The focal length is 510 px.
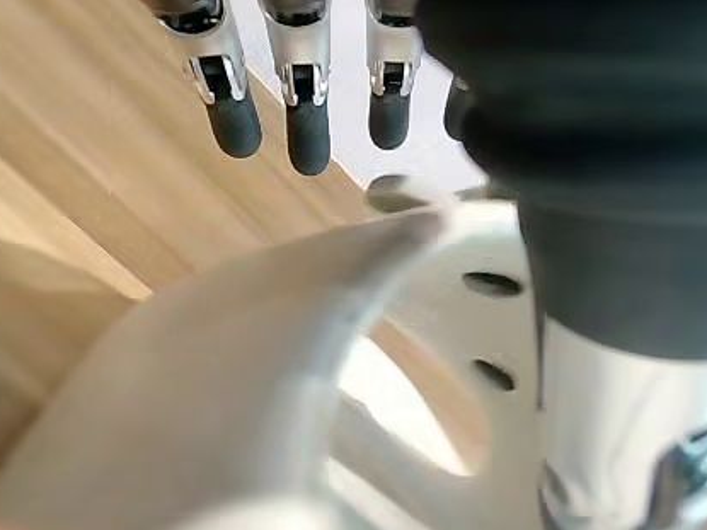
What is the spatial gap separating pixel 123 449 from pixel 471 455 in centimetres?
12.3

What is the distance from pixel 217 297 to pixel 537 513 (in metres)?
0.117

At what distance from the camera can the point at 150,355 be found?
85 mm

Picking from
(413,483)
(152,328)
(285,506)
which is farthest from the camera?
(413,483)

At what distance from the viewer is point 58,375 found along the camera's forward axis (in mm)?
119

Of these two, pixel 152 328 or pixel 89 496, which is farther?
pixel 152 328

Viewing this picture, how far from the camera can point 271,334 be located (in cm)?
7.5

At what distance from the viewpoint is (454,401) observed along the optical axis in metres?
0.166

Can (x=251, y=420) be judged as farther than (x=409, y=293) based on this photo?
No

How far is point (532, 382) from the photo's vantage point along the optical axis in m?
0.147

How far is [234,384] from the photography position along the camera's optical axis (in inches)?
2.83

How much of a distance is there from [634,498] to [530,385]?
0.074 metres

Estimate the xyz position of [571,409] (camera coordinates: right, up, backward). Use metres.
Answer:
(0.030, -0.020, -0.074)

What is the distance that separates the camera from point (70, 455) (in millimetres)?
75

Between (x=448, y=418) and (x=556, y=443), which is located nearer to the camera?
(x=556, y=443)

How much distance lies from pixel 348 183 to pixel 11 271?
8.7cm

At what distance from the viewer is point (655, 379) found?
0.212 ft

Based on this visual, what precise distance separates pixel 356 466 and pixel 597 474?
0.083 m

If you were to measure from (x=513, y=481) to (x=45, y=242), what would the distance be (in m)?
0.144

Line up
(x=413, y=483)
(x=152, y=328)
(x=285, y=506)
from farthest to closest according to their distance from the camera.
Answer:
(x=413, y=483), (x=152, y=328), (x=285, y=506)

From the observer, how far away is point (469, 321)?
138 millimetres

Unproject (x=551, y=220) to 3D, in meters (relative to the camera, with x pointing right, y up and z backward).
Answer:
(0.023, 0.005, -0.061)

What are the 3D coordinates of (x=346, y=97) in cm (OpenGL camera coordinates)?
(-0.2, 6.3, -19.0)
